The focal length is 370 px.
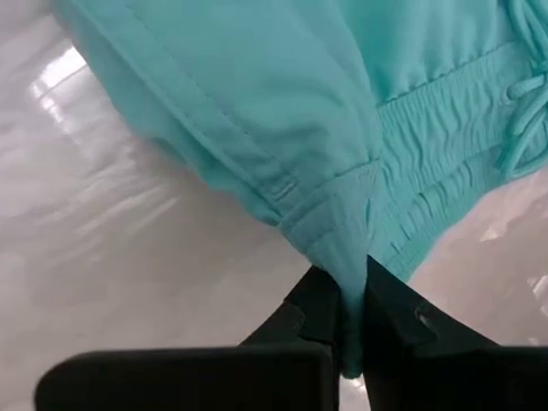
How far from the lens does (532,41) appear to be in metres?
0.199

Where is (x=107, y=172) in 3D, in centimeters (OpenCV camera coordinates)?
(-6.4, -1.3, 15.1)

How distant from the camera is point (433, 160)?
0.188 metres

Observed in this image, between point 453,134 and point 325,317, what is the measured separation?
163 millimetres

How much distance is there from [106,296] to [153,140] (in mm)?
66

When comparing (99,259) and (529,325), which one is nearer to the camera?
(99,259)

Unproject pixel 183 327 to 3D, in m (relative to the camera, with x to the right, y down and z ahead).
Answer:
(-0.040, 0.054, 0.167)

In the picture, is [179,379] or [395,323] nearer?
[179,379]

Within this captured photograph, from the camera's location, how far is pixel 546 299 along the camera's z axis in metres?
0.253

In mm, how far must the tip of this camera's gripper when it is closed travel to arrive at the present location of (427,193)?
106

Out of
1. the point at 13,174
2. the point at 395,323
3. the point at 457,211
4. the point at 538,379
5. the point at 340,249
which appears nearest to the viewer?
the point at 538,379

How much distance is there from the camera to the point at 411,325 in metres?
0.062

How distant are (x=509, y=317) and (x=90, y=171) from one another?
27.0cm

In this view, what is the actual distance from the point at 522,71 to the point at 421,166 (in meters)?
0.093

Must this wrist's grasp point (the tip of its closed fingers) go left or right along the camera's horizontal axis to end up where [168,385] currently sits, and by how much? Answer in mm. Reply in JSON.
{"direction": "left", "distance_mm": 32}

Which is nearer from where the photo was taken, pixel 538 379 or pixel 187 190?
pixel 538 379

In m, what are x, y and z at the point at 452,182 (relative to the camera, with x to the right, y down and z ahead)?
(0.100, -0.013, 0.198)

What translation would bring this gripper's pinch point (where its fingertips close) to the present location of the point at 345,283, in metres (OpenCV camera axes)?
(-0.005, -0.002, -0.025)

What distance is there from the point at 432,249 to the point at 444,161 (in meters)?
0.054

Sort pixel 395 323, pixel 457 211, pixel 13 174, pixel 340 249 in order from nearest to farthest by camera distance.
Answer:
pixel 395 323, pixel 340 249, pixel 13 174, pixel 457 211

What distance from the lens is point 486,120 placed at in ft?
0.652

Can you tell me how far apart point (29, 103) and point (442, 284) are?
0.734 feet

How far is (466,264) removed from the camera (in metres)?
0.225

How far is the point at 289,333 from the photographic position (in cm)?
6.2

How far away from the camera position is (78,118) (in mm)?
146

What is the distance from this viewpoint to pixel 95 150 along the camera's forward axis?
14.9 centimetres

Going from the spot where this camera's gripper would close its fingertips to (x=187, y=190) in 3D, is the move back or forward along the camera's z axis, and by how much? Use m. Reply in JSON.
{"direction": "forward", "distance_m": 0.055}
